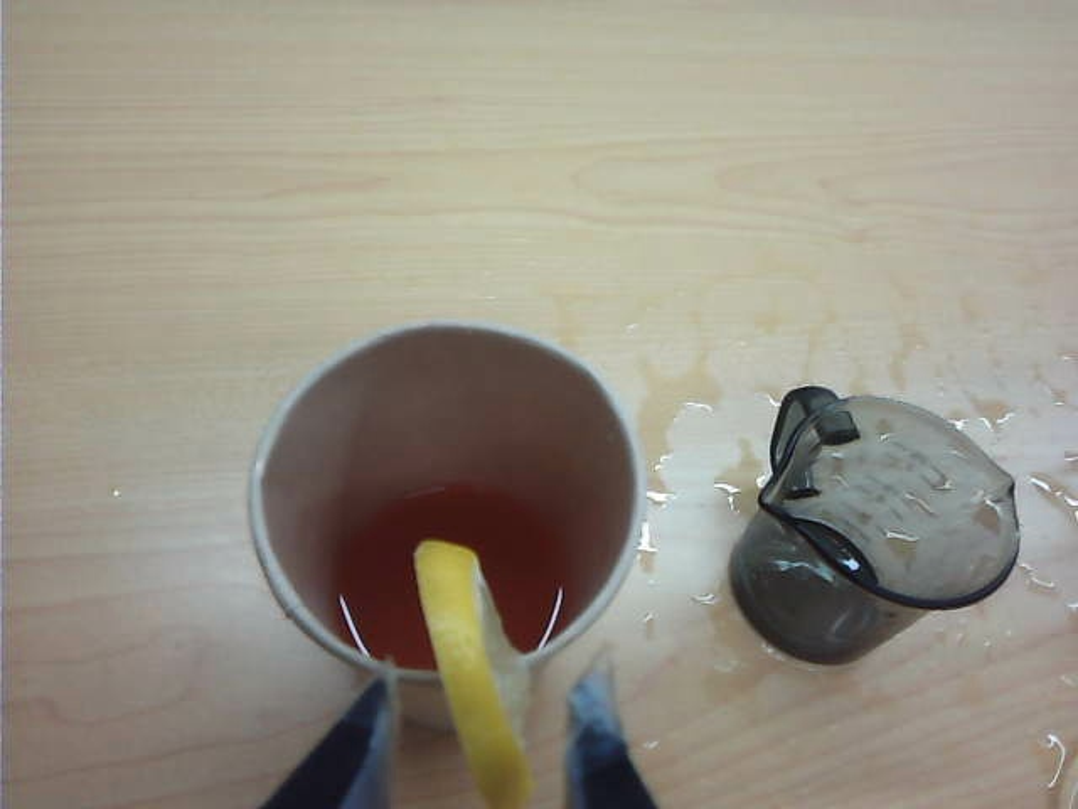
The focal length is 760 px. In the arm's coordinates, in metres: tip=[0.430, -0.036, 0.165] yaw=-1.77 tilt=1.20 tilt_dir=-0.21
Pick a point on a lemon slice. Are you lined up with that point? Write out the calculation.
Lemon slice: at (480, 666)
Where the gripper would land if it went straight down: (480, 745)
Gap right in the image ≈ -0.001 m
Gap up in the image ≈ 0.010 m
Image right, in the arm's axes = (cos(yaw), sin(yaw)) = (cos(-1.77), sin(-1.77)) = (-0.198, -0.980)
Image up, in the arm's axes = (-sin(yaw), cos(yaw)) = (0.980, -0.198)
Move = gap right · image right + gap up · image up = -0.001 · (-0.198, -0.980) + 0.010 · (0.980, -0.198) = (0.010, -0.001) m
New position = tip + move = (0.430, -0.036) + (0.010, -0.001) = (0.440, -0.037) m
Length of the move = √(0.010² + (-0.001)²) = 0.010 m
Lined up (within 0.02 m)? 0.010 < 0.02, so yes
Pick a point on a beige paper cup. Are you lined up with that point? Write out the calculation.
Beige paper cup: at (425, 405)
Where the gripper would land if it went straight down: (480, 745)
Gap right in the image ≈ -0.020 m
Gap up in the image ≈ 0.082 m
Image right, in the arm's axes = (cos(yaw), sin(yaw)) = (cos(-1.77), sin(-1.77)) = (-0.198, -0.980)
Image up, in the arm's axes = (-sin(yaw), cos(yaw)) = (0.980, -0.198)
Move = gap right · image right + gap up · image up = -0.020 · (-0.198, -0.980) + 0.082 · (0.980, -0.198) = (0.084, 0.003) m
New position = tip + move = (0.430, -0.036) + (0.084, 0.003) = (0.514, -0.033) m
Length of the move = √(0.084² + 0.003²) = 0.084 m
Lined up (within 0.02 m)? 0.084 ≥ 0.02, so no
